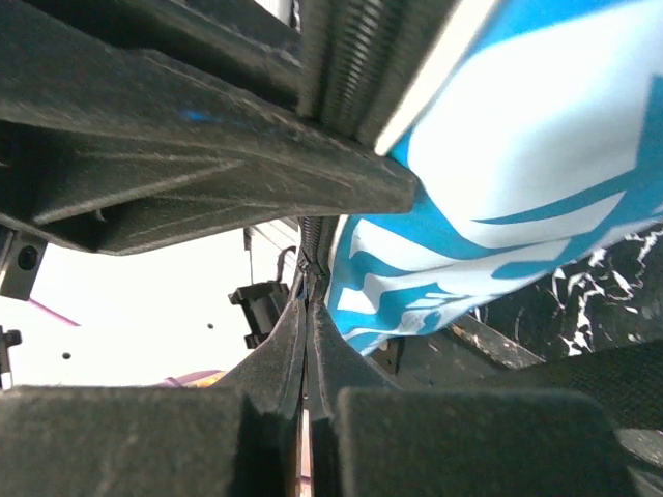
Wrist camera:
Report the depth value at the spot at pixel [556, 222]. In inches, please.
approx. 4.2 inches
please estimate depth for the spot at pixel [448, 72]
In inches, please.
approx. 2.6 inches
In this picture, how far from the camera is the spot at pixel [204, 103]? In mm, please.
approx. 70 millimeters
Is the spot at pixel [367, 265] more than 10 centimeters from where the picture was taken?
yes
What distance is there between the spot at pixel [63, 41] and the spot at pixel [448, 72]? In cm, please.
approx. 5.4 centimeters
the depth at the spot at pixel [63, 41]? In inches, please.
approx. 2.4 inches
